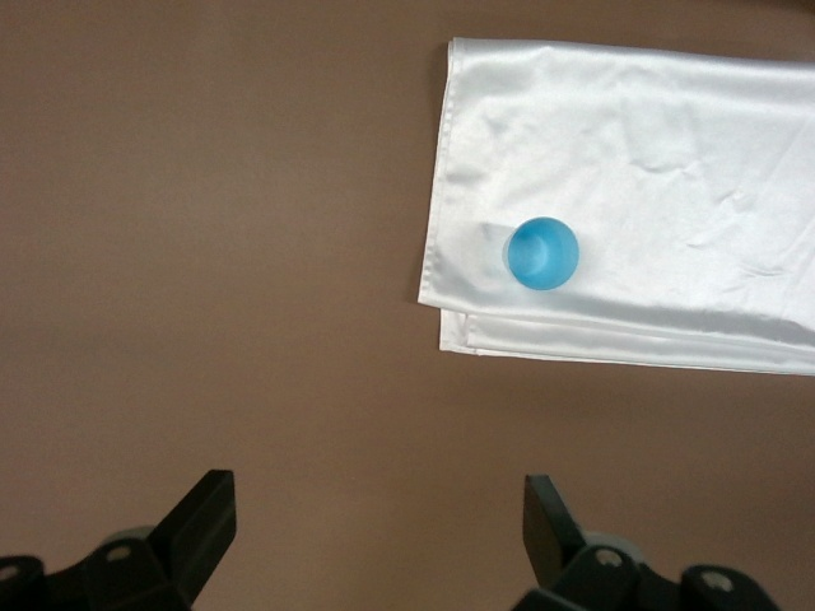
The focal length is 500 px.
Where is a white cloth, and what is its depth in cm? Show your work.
Pixel: (637, 192)
Endpoints: (614, 362), (633, 51)
Size in the image = √((633 - 614)² + (362 - 51)²) = 312 px
Real size ≈ 35.9 cm
Distance from the camera = focal length × real size / size in the image = 500 × 35.9 / 312 = 57.5 cm
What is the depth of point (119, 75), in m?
0.57
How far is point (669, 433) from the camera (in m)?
0.61
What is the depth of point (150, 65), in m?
0.57
